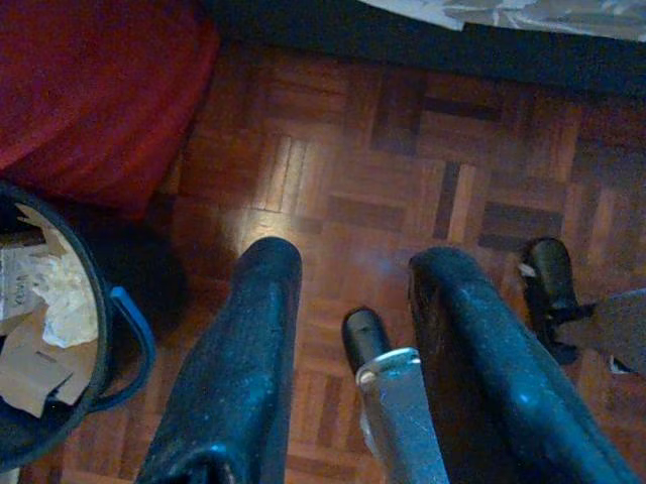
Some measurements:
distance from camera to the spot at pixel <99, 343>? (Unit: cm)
I'd estimate 37.6 cm.

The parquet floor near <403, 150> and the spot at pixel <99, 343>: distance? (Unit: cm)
48.3 cm

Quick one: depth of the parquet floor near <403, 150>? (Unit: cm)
The camera is 63.3 cm from the parquet floor near <403, 150>.

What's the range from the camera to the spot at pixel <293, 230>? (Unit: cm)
65.0 cm from the camera.

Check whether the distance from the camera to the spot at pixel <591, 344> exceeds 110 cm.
nope

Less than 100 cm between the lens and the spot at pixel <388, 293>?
yep

